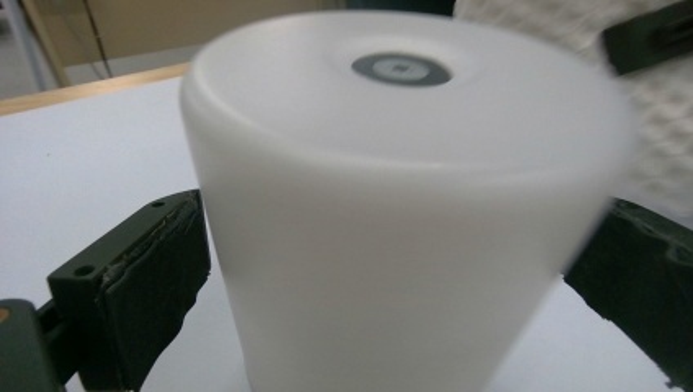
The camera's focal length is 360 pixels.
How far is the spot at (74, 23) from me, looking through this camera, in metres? Approximately 1.210 metres.
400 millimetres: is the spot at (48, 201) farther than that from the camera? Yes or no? No.
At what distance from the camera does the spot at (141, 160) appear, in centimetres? The spot at (141, 160) sits about 24.7 centimetres away.
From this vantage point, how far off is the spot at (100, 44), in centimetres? The camera is 126.9 centimetres from the spot at (100, 44).
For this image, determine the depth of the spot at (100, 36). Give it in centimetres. I'd estimate 125.5 centimetres.
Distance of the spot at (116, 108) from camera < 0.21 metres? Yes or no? No.
